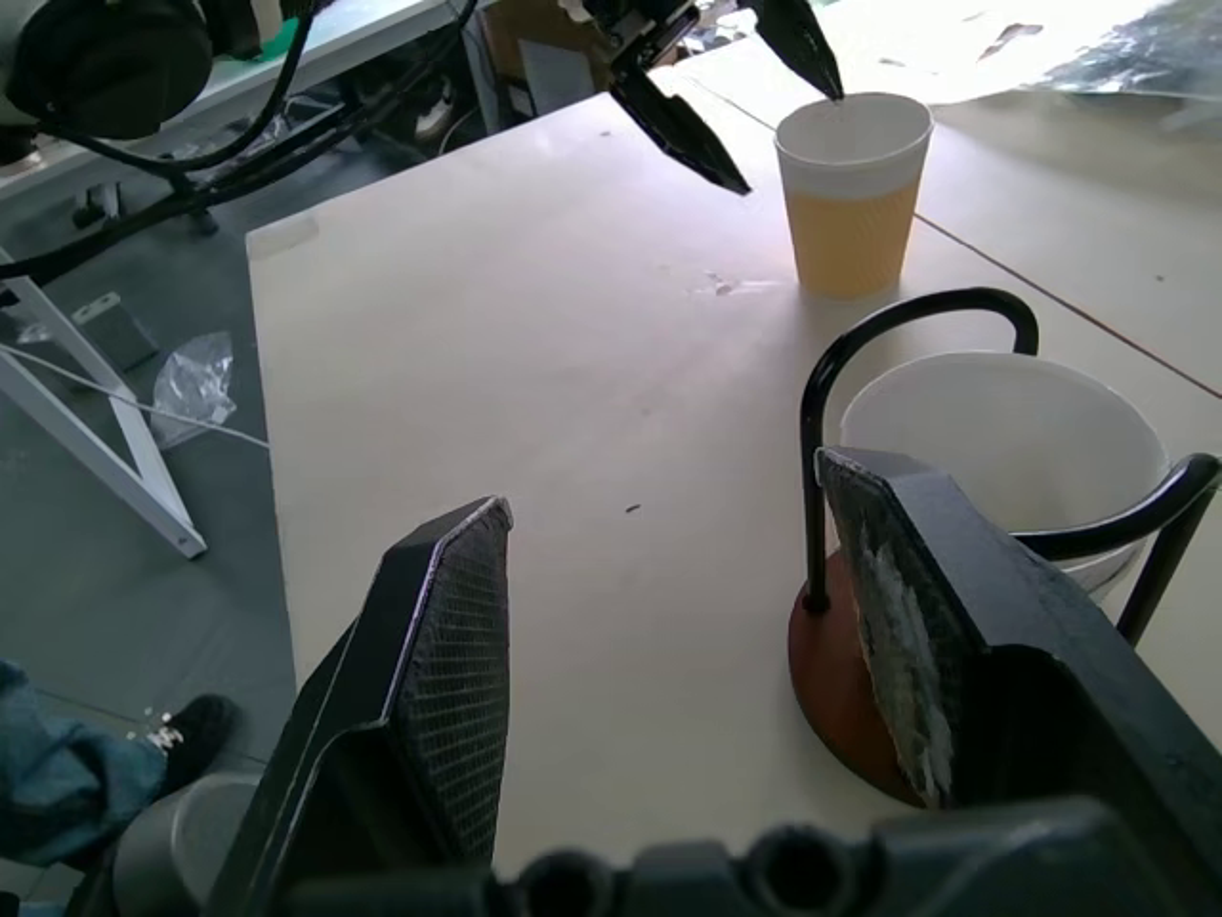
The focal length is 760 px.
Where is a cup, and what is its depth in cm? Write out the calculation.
Pixel: (850, 153)
Endpoints: (788, 207), (916, 186)
Size in the image = √((916 - 788)² + (207 - 186)²) = 130 px
Real size ≈ 6.2 cm
Distance from the camera = focal length × real size / size in the image = 760 × 6.2 / 130 = 36.2 cm
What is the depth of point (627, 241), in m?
0.498
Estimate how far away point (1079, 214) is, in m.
0.422
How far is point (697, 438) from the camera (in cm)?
36.0
